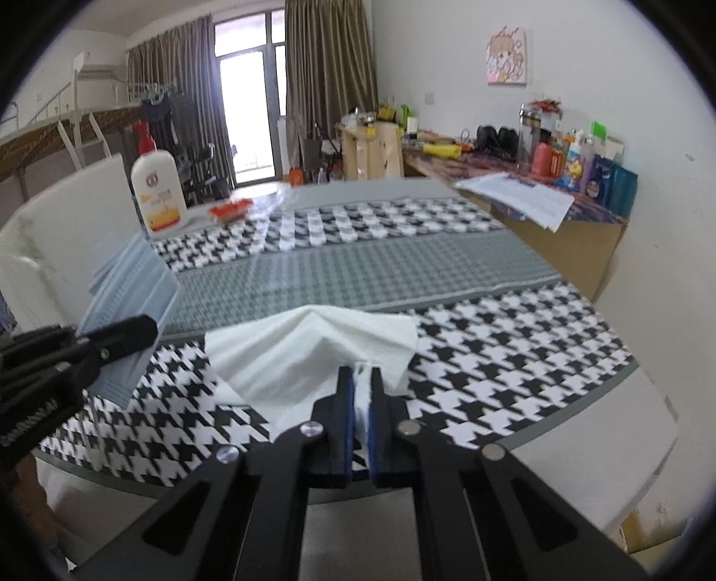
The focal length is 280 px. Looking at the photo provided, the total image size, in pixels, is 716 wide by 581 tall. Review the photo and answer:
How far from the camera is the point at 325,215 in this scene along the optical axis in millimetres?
359

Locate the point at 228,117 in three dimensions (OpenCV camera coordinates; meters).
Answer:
(-1.718, -2.459, 2.681)

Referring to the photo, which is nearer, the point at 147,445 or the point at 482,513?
the point at 482,513

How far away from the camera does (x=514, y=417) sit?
0.13m

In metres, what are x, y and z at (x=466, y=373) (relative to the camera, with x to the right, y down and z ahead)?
(0.068, 0.044, 0.161)

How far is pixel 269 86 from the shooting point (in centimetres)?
253.8

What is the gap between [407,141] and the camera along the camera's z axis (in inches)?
36.62

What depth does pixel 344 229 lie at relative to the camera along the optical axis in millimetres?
321

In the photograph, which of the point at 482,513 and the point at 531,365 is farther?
the point at 531,365

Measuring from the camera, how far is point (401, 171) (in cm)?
76.2

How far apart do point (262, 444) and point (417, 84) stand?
242.5 centimetres

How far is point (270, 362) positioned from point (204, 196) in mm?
3164

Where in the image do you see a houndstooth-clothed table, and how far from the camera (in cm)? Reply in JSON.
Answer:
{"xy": [514, 357], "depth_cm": 16.6}

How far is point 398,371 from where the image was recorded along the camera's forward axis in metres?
0.13

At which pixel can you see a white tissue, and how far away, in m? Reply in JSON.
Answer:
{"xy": [308, 353], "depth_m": 0.114}

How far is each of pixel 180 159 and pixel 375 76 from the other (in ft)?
8.68

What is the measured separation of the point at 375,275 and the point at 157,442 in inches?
8.59

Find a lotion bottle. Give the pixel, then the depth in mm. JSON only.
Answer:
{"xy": [158, 196], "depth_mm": 316}

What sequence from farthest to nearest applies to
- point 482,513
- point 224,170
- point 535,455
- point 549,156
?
point 224,170
point 549,156
point 535,455
point 482,513

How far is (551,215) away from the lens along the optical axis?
398 mm
